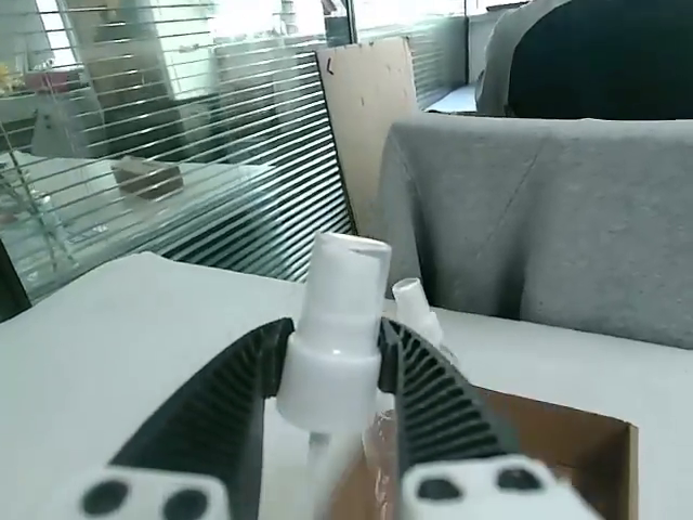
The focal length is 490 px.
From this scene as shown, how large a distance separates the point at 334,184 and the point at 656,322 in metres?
0.918

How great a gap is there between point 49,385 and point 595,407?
51.9 centimetres

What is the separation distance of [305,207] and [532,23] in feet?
2.101

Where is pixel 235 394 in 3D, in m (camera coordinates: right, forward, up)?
(-0.025, 0.100, -0.028)

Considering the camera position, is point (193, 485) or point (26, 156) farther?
point (26, 156)

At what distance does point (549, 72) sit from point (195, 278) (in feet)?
1.944

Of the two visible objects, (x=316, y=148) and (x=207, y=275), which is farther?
(x=316, y=148)

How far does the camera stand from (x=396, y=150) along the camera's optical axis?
1.818 feet

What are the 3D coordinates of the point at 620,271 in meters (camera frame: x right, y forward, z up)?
(0.236, 0.438, -0.010)

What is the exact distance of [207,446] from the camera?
0.086 metres

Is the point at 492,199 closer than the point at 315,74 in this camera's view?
Yes

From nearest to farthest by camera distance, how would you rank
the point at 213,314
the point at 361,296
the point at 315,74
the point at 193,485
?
the point at 193,485
the point at 361,296
the point at 213,314
the point at 315,74

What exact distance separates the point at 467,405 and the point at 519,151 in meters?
0.402

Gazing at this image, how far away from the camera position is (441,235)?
0.557 m

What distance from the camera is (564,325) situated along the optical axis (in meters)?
0.482

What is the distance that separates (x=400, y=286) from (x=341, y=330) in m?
0.180

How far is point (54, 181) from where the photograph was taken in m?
0.714

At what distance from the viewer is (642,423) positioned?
0.365 metres

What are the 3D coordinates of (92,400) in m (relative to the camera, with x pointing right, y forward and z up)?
(-0.255, 0.474, -0.136)

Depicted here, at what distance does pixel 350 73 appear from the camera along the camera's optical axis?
1.125 meters

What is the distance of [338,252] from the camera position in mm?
122

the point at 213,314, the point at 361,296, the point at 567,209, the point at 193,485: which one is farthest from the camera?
the point at 213,314

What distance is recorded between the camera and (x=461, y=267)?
55.3 centimetres
